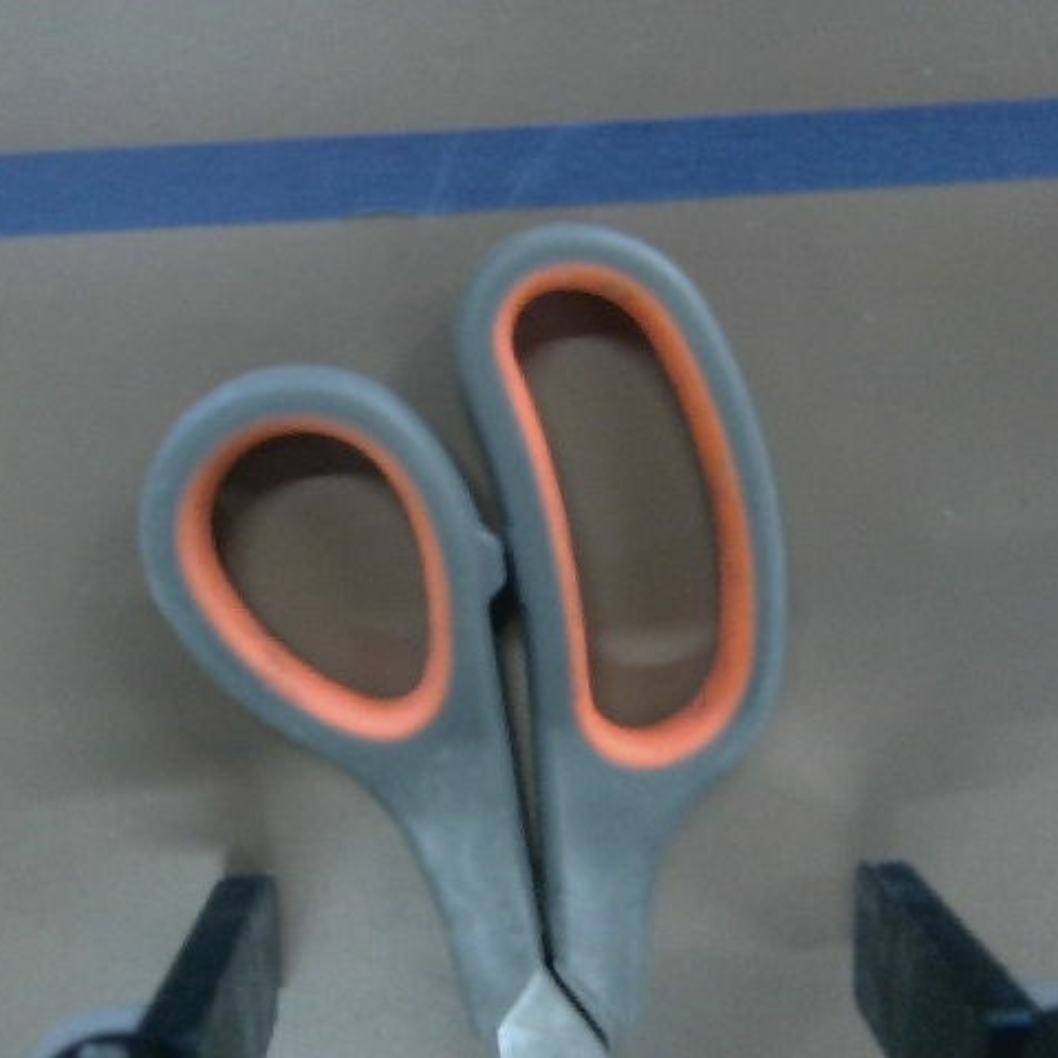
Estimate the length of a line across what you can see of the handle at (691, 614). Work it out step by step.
Real span ≈ 3.6 cm
Opposite edges: (527, 640), (782, 601)
Apparent span = √((782 - 527)² + (640 - 601)²) = 258 px
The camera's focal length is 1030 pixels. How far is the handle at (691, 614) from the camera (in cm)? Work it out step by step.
Distance from the camera = focal length × real span / apparent span = 1030 × 3.6 / 258 = 14.4 cm
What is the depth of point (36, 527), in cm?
13.5
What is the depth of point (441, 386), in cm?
13.5
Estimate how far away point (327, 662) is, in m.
0.14
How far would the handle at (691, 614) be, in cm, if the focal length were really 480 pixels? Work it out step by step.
Distance from the camera = focal length × real span / apparent span = 480 × 3.6 / 258 = 6.7 cm
